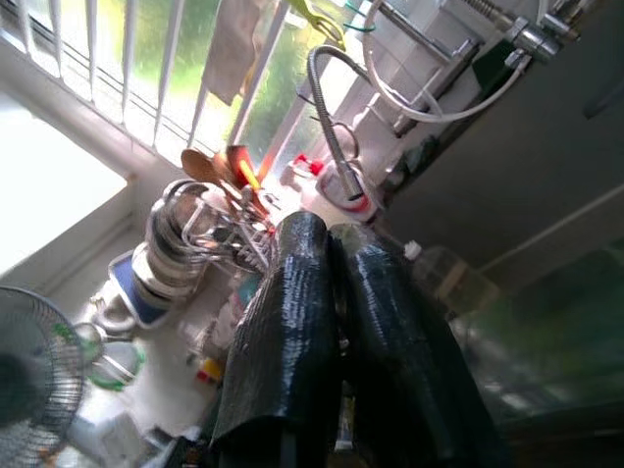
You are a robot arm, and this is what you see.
The surface at column 272, row 118 is how far from the camera? I need it in cm. Leave out the unit.
89.2

Does the surface at column 338, row 229 appear closer to the camera than the surface at column 32, row 445 in this picture? Reply YES or NO.
YES.

is the surface at column 229, row 382 behind the surface at column 162, row 62 depth-wise
Reply YES or NO.
NO.

What's the camera depth reading for the surface at column 102, row 117? I need it in cm. Leave out the unit.
89.9

The surface at column 266, row 34: less than 200 cm from camera? Reply YES or NO.
YES.

